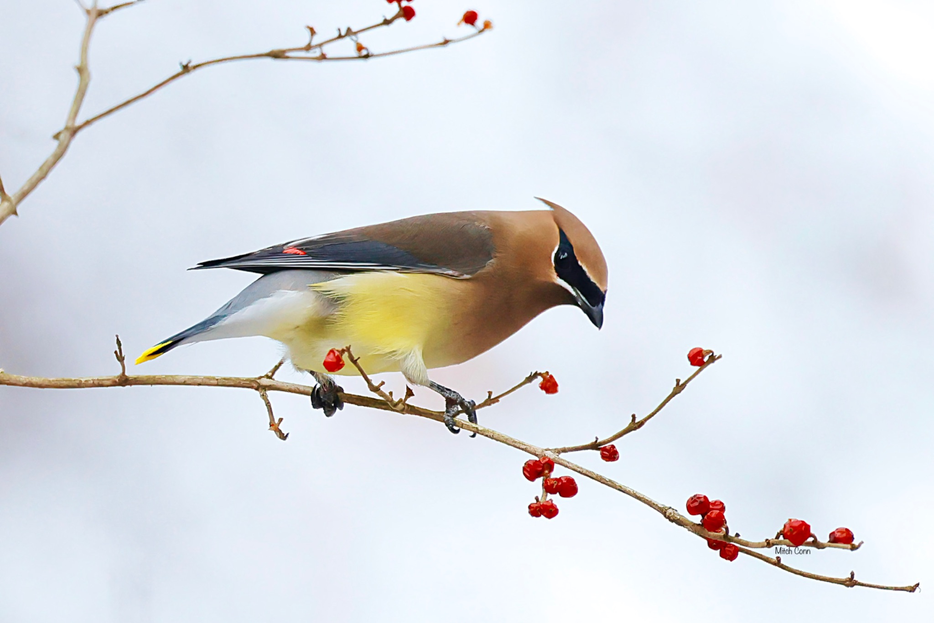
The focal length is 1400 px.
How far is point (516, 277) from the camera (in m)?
0.463
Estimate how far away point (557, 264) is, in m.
0.457
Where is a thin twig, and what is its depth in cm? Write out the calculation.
Location: (643, 422)
Edges: (555, 452), (721, 355)
Span in the image = √((721 − 555)² + (452 − 355)²) = 192 px
Actual span ≈ 5.5 cm
Depth = focal length × actual span / span in the image = 1400 × 5.5 / 192 = 40.1 cm
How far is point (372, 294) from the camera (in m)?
0.461
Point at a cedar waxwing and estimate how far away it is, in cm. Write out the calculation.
Location: (409, 292)
Edges: (137, 359), (604, 263)
Span in the image = √((604 − 137)² + (359 − 263)²) = 477 px
Actual span ≈ 15.7 cm
Depth = focal length × actual span / span in the image = 1400 × 15.7 / 477 = 46.1 cm
